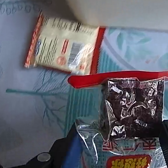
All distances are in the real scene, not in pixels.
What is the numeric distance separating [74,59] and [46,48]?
0.035m

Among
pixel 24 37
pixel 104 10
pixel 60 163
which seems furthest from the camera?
pixel 24 37

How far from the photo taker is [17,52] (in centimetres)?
22.6

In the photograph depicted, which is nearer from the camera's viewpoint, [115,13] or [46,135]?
[115,13]

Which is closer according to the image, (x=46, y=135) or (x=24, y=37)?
(x=46, y=135)

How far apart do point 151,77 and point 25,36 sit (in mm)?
186

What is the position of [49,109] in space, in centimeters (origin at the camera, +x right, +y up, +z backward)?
(-4.1, -2.9, -20.6)

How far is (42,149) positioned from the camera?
20.0 cm

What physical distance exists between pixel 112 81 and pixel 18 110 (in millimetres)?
154

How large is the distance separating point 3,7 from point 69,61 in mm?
157

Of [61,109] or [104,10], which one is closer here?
[104,10]

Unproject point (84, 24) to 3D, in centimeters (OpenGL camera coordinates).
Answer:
(-0.1, 7.0, -20.1)

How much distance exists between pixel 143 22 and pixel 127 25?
19mm

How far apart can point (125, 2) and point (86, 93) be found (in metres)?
0.108

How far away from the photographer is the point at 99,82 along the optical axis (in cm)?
10.4

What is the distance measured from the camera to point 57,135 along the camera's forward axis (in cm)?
20.0

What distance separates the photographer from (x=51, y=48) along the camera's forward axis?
19.9 centimetres

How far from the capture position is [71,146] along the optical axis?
0.299ft

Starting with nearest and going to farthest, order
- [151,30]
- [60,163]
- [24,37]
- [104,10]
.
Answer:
[60,163] → [104,10] → [151,30] → [24,37]

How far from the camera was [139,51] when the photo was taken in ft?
0.662

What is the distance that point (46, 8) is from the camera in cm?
23.2

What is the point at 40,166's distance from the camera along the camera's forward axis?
0.245 feet

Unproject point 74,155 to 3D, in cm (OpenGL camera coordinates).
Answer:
(-0.6, -3.9, -9.3)
